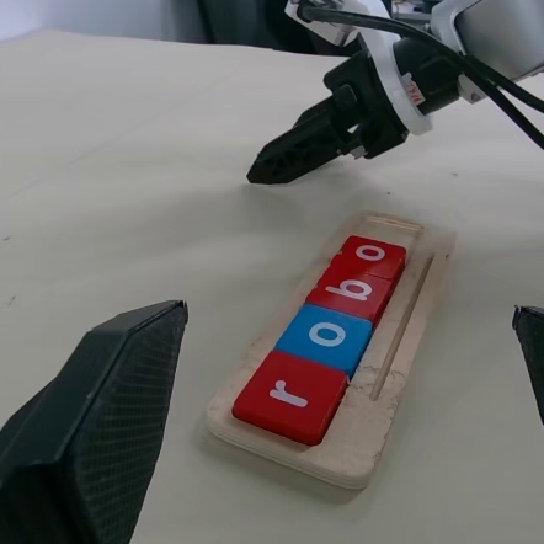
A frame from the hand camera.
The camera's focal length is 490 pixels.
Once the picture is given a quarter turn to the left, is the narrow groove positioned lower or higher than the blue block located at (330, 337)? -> Higher
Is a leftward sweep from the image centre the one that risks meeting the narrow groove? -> No
